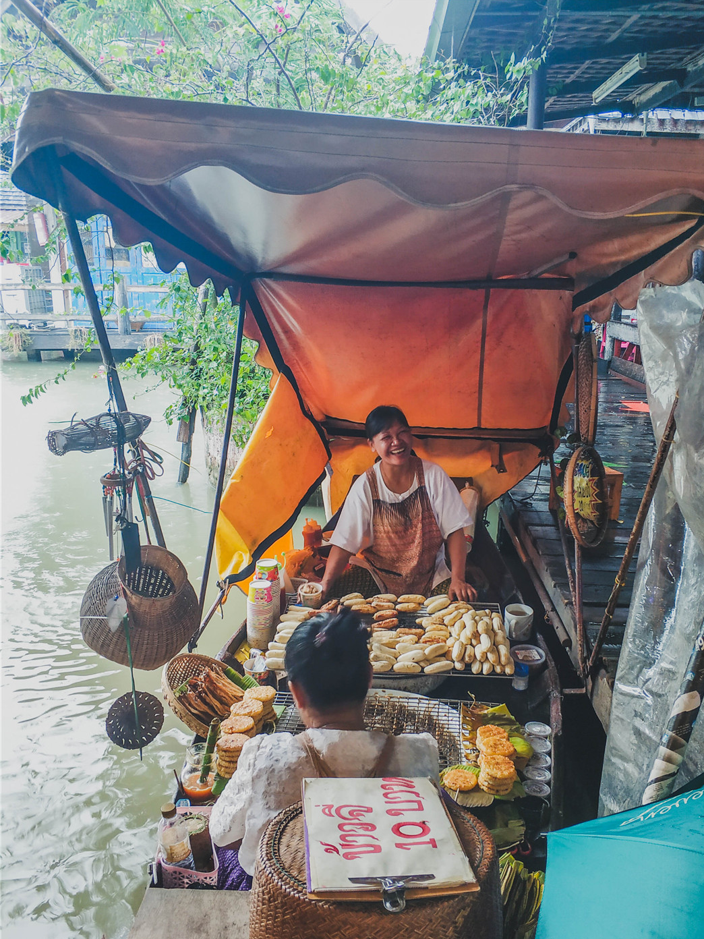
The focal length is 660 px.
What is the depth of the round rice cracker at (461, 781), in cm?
307.0
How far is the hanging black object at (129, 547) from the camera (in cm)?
348.4
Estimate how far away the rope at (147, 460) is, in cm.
359.0
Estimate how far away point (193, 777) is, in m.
3.135
